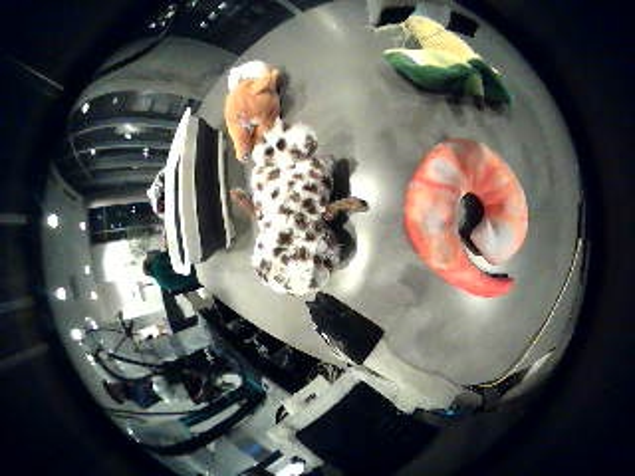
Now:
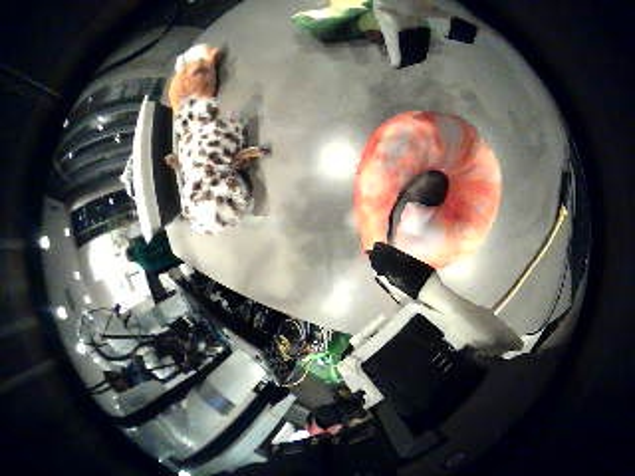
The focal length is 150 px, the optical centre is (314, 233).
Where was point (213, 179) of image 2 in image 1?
[307, 232]
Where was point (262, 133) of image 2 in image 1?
[354, 180]
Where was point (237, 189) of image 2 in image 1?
[333, 247]
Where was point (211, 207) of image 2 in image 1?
[306, 269]
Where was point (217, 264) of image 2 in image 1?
[262, 310]
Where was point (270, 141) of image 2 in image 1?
[365, 191]
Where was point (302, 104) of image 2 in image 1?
[407, 157]
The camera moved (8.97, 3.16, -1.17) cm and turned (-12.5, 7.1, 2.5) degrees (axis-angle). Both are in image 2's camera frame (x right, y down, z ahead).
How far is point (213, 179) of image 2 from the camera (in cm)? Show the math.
Same point in image 1: (307, 232)
Lens distortion: too large to triangulate
Depth ~ 14.2 cm
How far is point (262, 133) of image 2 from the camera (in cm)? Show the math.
Same point in image 1: (354, 180)
Lens distortion: too large to triangulate
Depth ~ 16.2 cm
